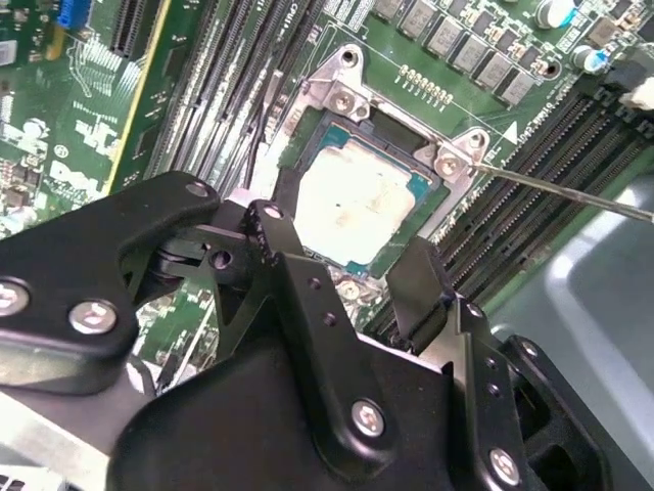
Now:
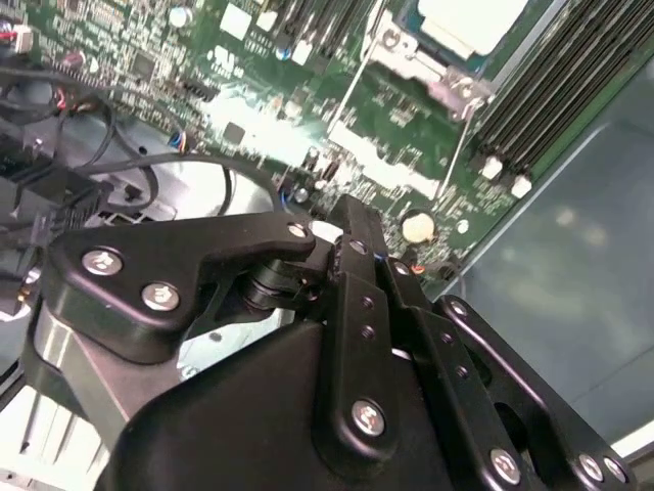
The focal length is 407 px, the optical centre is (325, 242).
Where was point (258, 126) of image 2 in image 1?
hidden
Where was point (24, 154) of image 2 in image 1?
out of view
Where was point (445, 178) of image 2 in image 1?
hidden
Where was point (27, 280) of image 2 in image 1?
out of view
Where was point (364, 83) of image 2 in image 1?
hidden
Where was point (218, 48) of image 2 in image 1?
hidden
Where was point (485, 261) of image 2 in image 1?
hidden
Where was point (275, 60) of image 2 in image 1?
hidden
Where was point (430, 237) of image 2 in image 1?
hidden
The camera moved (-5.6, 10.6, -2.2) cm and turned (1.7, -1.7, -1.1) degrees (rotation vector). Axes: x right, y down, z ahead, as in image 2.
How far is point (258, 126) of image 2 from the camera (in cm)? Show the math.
In image 1: hidden, so can't triangulate
Estimated depth ≈ 23.1 cm
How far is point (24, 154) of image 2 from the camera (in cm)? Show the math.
In image 1: out of view, so can't triangulate
Estimated depth ≈ 19.3 cm
